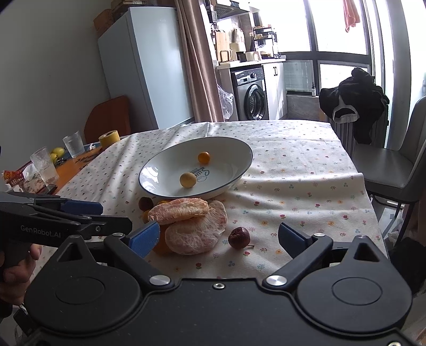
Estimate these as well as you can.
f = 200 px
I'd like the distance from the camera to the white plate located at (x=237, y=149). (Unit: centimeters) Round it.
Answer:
37 centimeters
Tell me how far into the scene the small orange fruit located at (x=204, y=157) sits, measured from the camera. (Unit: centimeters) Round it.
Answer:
39 centimeters
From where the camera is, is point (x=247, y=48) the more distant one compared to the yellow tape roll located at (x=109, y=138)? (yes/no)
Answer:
yes
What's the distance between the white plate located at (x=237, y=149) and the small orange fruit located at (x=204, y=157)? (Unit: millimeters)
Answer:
67 millimeters
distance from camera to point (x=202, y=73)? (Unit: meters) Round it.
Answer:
1.26 meters
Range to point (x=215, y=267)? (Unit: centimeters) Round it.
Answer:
20 centimeters
